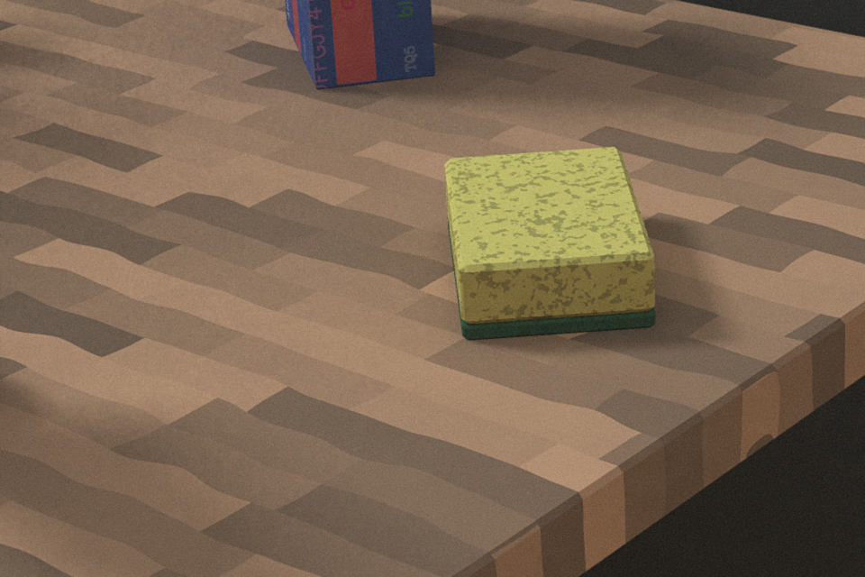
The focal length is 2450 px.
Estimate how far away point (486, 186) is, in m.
0.926
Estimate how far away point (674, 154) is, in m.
1.022
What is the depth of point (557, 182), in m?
0.925
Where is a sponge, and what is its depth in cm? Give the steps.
Position in the image: (548, 244)
Endpoints: (451, 250), (647, 236)
Size in the image = √((647 − 451)² + (250 − 236)²) = 196 px
Actual size ≈ 7.0 cm
Depth = focal length × actual size / size in the image = 2450 × 7.0 / 196 = 87.5 cm
